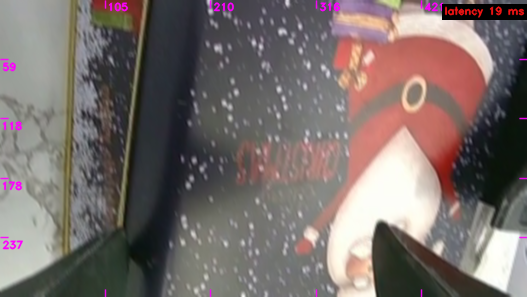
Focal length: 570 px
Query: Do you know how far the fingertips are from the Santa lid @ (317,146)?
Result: 0.037 m
